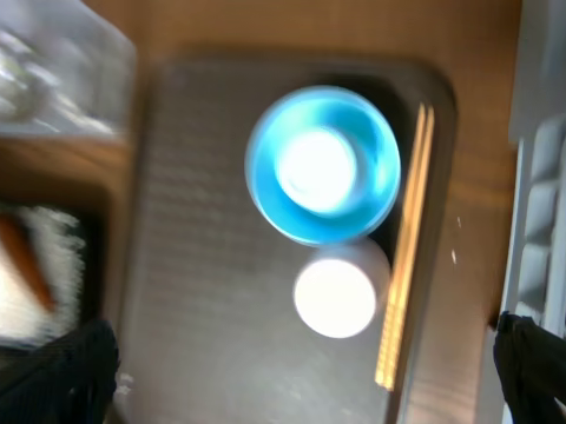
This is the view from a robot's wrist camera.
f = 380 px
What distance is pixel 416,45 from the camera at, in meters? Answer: Approximately 0.318 meters.
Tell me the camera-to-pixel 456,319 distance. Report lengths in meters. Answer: Approximately 0.316 meters.
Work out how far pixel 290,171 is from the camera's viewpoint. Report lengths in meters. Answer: Approximately 0.264 meters.
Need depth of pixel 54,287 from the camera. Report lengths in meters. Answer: Approximately 0.424 meters.
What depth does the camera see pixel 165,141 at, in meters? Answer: Approximately 0.386 meters.
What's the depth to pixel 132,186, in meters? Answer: Approximately 0.399 meters.
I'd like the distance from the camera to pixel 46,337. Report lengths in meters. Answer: Approximately 0.432 meters.
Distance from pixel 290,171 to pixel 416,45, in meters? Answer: Approximately 0.166 meters.
